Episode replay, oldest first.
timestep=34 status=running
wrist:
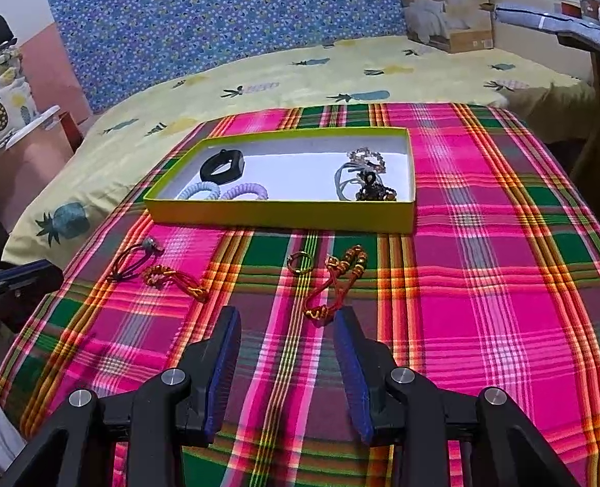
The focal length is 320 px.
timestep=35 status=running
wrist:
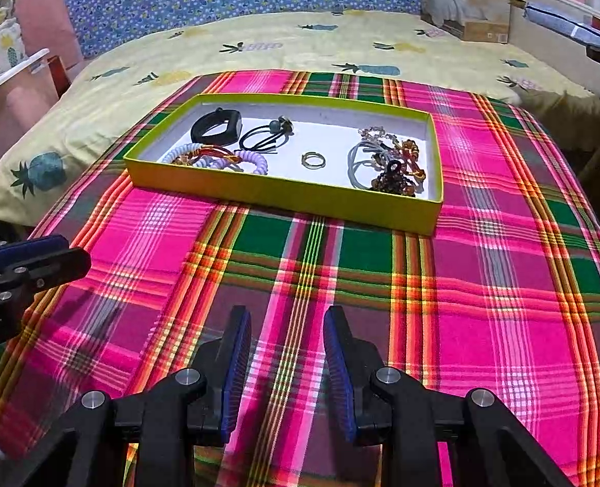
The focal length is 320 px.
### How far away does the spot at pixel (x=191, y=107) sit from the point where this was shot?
The depth is 349 millimetres.

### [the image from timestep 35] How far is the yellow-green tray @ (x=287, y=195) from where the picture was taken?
Roughly 235 millimetres.

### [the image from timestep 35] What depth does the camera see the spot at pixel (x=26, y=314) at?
I'd say 182 millimetres.

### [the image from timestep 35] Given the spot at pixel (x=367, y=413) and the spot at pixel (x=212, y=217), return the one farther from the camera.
The spot at pixel (x=212, y=217) is further.

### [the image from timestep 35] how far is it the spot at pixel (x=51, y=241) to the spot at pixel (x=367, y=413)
Estimated: 204 millimetres.

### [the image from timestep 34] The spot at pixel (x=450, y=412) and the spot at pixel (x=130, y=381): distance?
Estimated: 212 millimetres.

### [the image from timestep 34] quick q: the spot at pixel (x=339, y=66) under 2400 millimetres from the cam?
yes

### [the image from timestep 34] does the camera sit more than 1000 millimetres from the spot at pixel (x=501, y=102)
no

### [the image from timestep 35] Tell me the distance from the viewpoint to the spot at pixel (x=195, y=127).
Looks like 323 millimetres.

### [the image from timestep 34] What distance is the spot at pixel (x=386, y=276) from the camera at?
The depth is 235 millimetres.

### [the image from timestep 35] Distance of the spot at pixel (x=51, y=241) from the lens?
It's 160 millimetres away.

